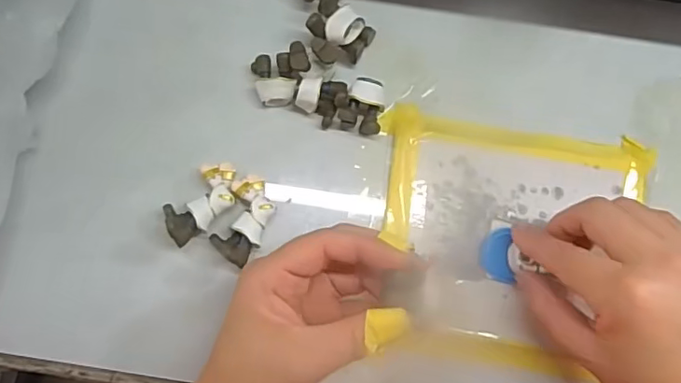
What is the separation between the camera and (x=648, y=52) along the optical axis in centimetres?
33.2

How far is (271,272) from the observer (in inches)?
9.87

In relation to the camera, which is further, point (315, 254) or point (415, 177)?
point (415, 177)

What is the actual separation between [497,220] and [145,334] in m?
0.21

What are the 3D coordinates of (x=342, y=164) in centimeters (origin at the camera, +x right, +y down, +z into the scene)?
(0.1, -1.6, 32.2)

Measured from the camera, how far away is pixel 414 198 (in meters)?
0.32

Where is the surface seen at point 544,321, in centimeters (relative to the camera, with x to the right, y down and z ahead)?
(10.5, 6.7, 28.0)

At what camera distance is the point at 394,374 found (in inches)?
12.03

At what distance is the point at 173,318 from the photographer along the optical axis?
0.32 m

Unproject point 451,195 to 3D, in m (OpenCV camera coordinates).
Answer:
(0.064, 0.002, 0.318)

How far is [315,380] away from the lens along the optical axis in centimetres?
24.1

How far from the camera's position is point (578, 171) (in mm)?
321

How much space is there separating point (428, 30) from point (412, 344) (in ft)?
0.62

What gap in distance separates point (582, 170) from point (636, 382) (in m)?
0.12

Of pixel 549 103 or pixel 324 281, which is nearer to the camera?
pixel 324 281

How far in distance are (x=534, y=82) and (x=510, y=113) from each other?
24 millimetres

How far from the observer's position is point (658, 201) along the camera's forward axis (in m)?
0.33

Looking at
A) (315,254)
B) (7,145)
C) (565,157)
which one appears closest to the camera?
(315,254)

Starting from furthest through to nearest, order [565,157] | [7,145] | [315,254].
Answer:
[565,157] > [7,145] > [315,254]

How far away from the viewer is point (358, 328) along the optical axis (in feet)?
0.80

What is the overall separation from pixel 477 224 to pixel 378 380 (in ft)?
0.34

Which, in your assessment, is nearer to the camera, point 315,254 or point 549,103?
point 315,254

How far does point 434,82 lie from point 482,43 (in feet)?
0.14
